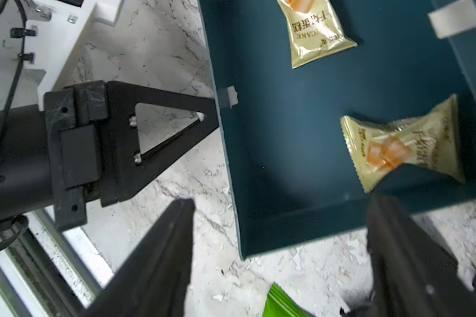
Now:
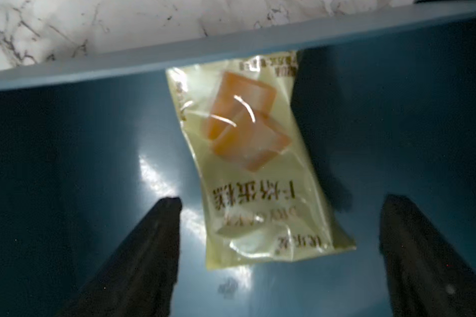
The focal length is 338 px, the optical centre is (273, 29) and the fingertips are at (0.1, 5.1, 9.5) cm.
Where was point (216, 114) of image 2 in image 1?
out of view
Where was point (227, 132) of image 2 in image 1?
out of view
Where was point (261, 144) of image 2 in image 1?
out of view
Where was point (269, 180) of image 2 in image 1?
[314, 14]
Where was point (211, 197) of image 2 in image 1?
[292, 29]
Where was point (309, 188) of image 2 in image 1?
[328, 11]
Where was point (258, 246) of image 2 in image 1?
[313, 45]
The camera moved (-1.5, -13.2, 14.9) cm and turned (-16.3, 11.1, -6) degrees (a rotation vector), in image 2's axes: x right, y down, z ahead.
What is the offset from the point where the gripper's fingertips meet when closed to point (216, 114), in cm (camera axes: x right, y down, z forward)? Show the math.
In image 1: out of view, so can't triangulate
Depth by eye ≈ 10.5 cm
Right of the camera = (x - centre x) * depth / focal length = (216 - 273) * 10.5 / 338 = -1.8 cm
Down from the camera = (y - centre y) * depth / focal length = (114 - 29) * 10.5 / 338 = 2.6 cm
From the fingertips = (right, down, depth) - fingertips = (-1.8, 2.6, 10.5) - (0.1, 5.1, 9.5) = (-1.9, -2.5, 1.0) cm
Between the fingers? no
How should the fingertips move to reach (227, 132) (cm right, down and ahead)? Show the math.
In image 1: out of view, so can't triangulate
Depth by eye ≈ 10.6 cm
Right of the camera ≈ -1.4 cm
Down from the camera ≈ 3.0 cm
From the fingertips = (right, down, depth) - fingertips = (-1.4, 3.0, 10.6) - (0.1, 5.1, 9.5) = (-1.5, -2.1, 1.1) cm
Between the fingers? no
